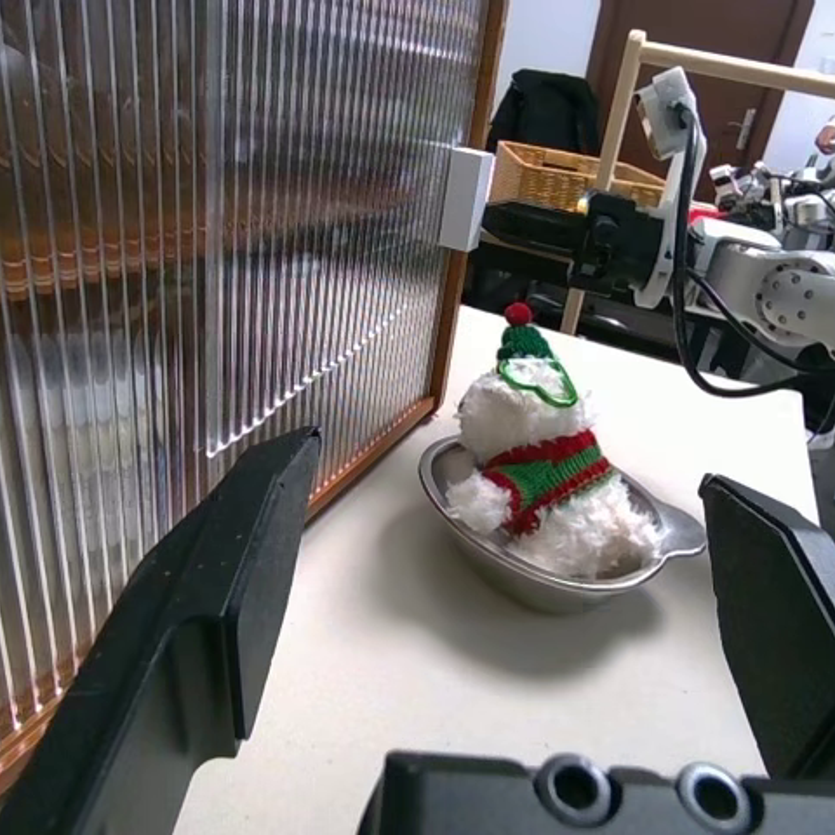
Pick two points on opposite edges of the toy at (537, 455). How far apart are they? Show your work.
Actual size ≈ 8.3 cm
Edges: (449, 502), (591, 428)
Size in pixels = √((591 − 449)² + (502 − 428)²) = 160 px
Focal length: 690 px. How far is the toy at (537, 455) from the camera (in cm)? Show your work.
Depth = focal length × actual size / size in pixels = 690 × 8.3 / 160 = 35.8 cm
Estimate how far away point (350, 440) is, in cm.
37.6
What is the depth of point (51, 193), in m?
0.16
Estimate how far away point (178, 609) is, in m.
0.07
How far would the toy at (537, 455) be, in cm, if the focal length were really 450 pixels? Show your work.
Depth = focal length × actual size / size in pixels = 450 × 8.3 / 160 = 23.3 cm
